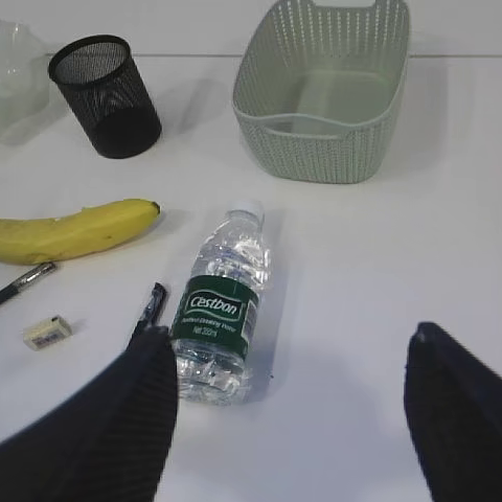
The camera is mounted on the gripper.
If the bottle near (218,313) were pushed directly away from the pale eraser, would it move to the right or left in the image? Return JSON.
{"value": "right"}
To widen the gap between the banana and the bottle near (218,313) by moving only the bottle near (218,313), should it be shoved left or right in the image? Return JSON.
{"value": "right"}
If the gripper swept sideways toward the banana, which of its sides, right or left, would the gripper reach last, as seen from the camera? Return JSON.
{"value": "left"}
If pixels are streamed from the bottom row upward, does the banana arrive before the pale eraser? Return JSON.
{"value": "no"}
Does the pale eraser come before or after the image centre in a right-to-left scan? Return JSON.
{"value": "after"}
